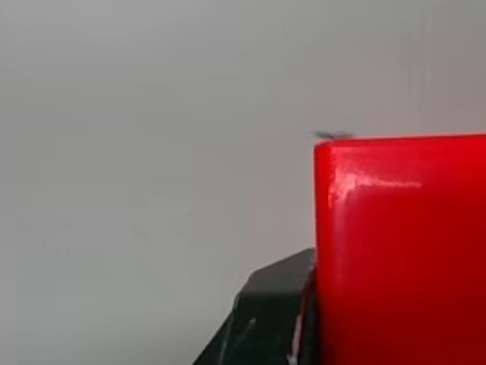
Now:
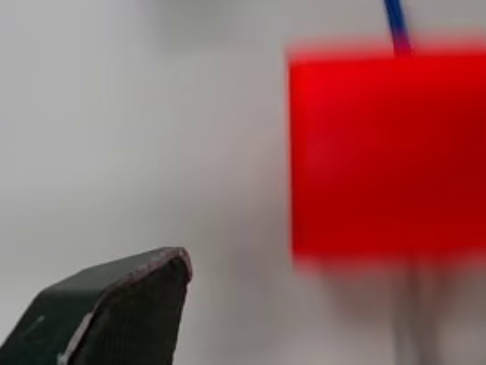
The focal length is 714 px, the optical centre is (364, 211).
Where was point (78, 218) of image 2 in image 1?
out of view
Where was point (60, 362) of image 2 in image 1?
on the gripper
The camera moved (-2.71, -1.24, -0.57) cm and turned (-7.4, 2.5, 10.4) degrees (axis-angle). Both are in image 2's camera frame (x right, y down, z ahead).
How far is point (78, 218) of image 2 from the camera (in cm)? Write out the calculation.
In image 1: out of view, so can't triangulate
Estimated depth: about 12.1 cm
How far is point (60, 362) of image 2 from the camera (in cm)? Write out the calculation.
In image 1: it moves with the camera, so can't triangulate
Estimated depth: about 6.6 cm
